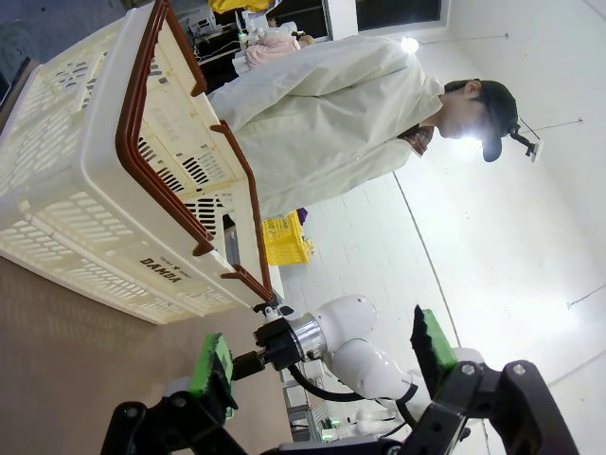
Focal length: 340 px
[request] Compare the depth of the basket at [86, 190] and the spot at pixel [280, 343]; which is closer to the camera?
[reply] basket at [86, 190]
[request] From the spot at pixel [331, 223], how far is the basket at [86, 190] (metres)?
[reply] 4.969
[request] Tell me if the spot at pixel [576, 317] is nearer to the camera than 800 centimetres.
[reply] yes
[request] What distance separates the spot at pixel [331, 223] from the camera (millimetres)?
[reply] 5142
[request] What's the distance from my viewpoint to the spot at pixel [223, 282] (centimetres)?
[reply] 41.3
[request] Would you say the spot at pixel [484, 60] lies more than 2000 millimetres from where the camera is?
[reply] yes
